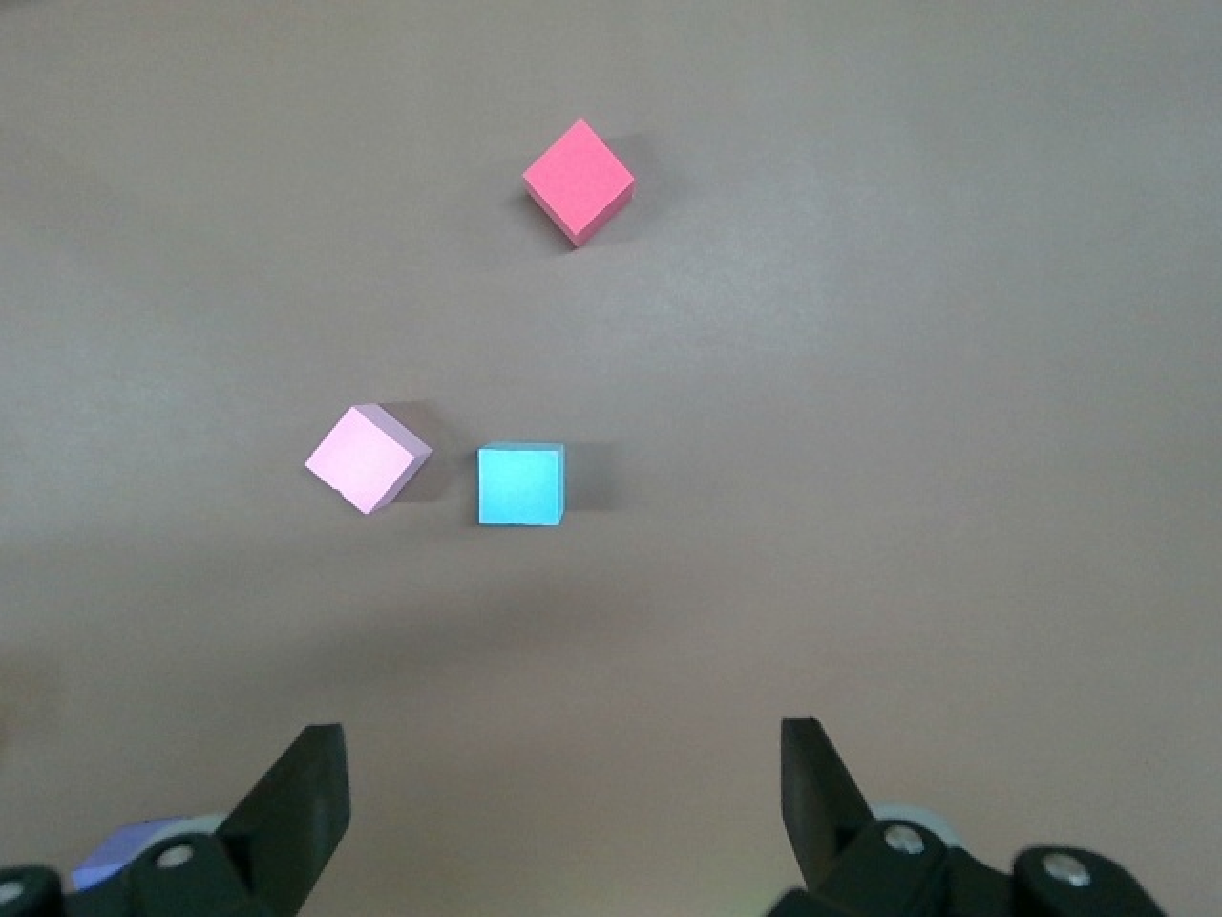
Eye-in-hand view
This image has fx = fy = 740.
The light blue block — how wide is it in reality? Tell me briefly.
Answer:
Something like 2.6 inches.
